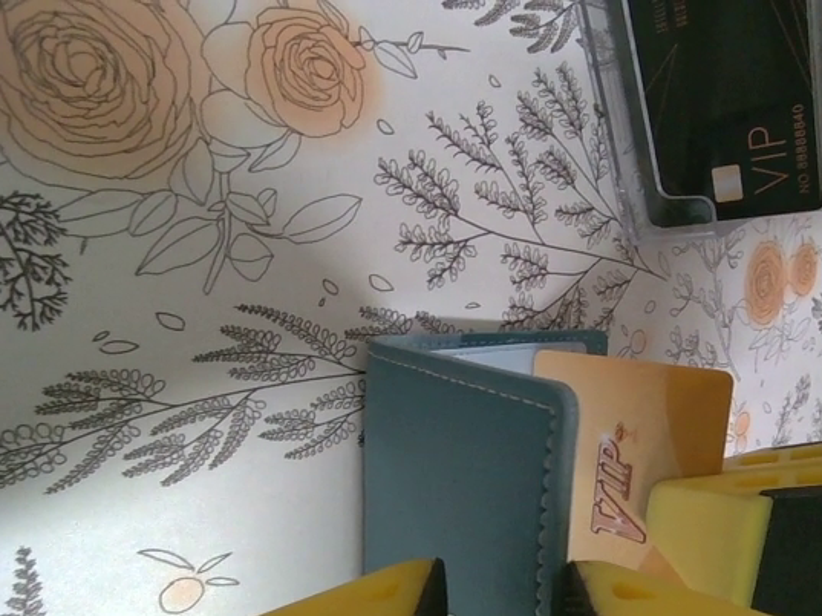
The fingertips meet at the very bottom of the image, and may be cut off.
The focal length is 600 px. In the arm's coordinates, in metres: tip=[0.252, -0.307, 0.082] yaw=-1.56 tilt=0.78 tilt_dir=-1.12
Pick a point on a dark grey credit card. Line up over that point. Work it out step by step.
Dark grey credit card: at (735, 108)
Where the gripper would land: (506, 587)
Error right in the image ≈ 0.116 m
Error up in the image ≈ 0.097 m
Image right, in the arm's axes = (cos(yaw), sin(yaw)) = (cos(-1.56), sin(-1.56)) = (0.011, -1.000)
Image up, in the arm's axes = (-sin(yaw), cos(yaw)) = (1.000, 0.011)
Move = error right · image right + error up · image up = 0.116 · (0.011, -1.000) + 0.097 · (1.000, 0.011) = (0.098, -0.115) m
Target = tip + move = (0.252, -0.307) + (0.098, -0.115) = (0.350, -0.422) m
Distance to move = √(0.098² + (-0.115)²) = 0.151 m
Lined up before moving (within 0.02 m)? 0.151 ≥ 0.02, so no
